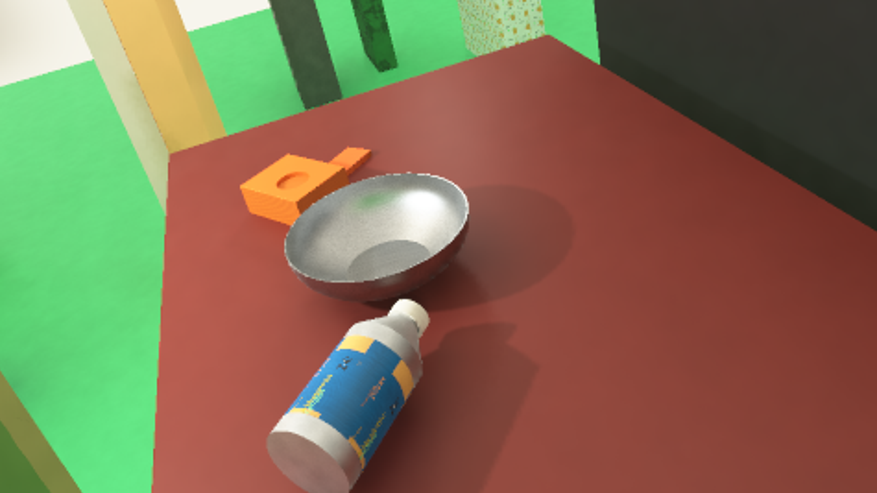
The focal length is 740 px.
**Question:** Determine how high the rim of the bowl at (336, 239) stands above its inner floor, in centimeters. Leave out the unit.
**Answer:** 5

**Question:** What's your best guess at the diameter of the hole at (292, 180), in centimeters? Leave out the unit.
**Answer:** 4

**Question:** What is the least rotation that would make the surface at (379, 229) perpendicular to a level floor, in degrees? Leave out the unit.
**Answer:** 61

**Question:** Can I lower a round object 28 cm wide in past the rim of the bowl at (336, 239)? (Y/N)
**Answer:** N

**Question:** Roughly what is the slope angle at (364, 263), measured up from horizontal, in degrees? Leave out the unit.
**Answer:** 1

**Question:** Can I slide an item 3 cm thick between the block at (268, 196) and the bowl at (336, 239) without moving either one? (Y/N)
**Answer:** Y

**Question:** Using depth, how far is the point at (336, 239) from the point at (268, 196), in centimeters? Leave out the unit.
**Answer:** 11

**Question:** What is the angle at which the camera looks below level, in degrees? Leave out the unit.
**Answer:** 34

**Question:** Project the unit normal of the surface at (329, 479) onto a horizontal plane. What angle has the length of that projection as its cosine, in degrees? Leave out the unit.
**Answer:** 0

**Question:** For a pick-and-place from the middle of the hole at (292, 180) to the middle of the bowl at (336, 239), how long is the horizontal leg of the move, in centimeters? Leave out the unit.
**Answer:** 18

